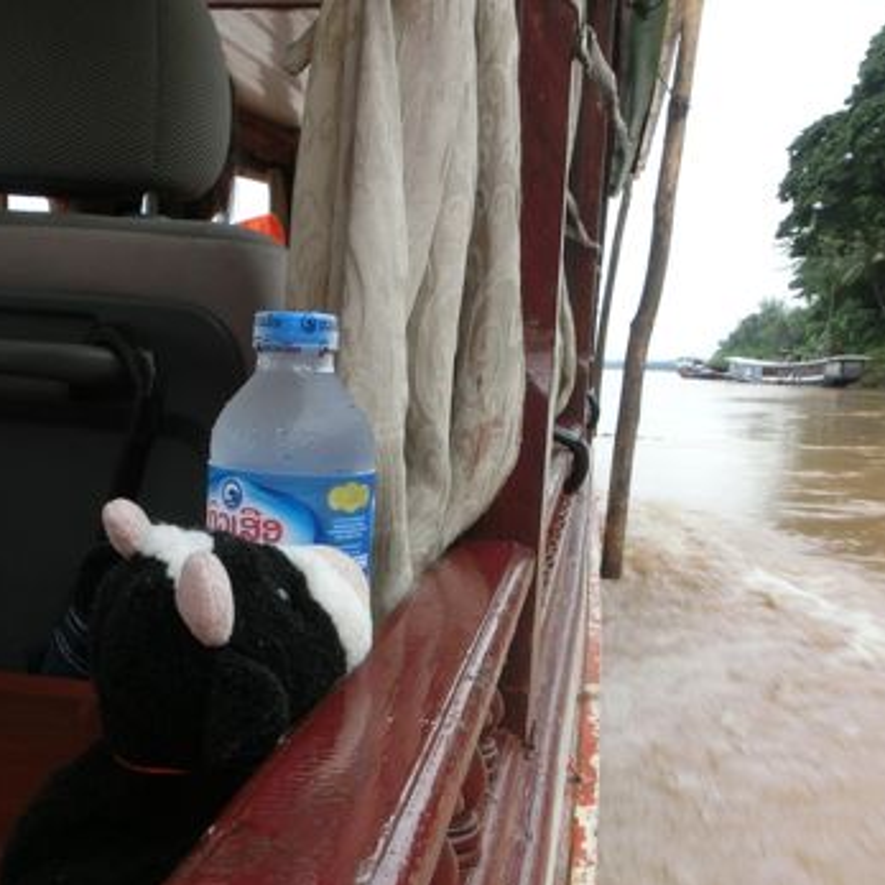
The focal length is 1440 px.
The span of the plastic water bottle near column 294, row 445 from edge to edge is 6.4 cm.
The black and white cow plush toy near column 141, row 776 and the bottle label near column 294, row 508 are 14.3 cm apart.
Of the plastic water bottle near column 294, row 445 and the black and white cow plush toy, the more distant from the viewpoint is the plastic water bottle.
